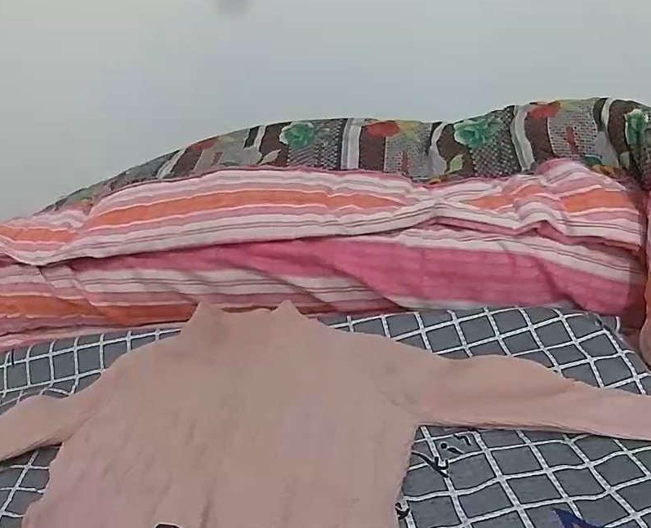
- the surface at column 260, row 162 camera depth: 77.3cm
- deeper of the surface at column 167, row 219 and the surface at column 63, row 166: the surface at column 63, row 166
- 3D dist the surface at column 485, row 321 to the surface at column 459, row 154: 29.1cm
